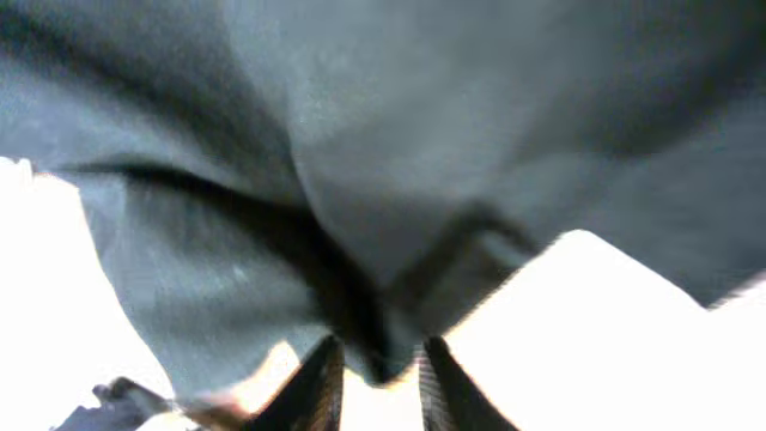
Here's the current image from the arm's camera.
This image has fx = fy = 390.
Q: the black cloth at x=330, y=156 less than 10 cm from the end effector fingertips
[A] Yes
[B] No
A: A
